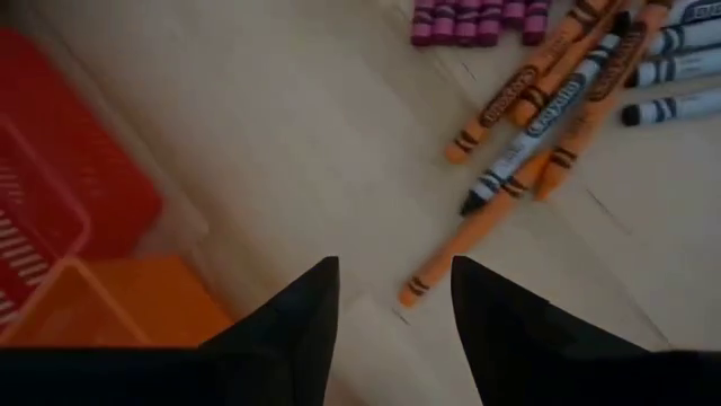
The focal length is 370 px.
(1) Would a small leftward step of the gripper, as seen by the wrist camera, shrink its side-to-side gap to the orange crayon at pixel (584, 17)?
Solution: No
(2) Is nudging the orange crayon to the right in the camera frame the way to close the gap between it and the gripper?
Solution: No
